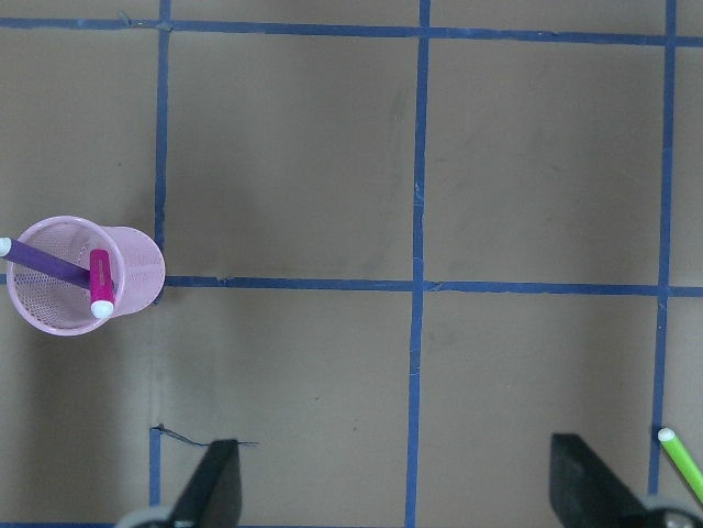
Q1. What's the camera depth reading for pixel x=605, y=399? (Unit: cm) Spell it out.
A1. Forty-nine centimetres.

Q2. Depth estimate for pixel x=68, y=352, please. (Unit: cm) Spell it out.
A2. Forty-eight centimetres.

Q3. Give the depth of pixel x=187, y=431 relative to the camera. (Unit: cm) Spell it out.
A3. Forty-nine centimetres.

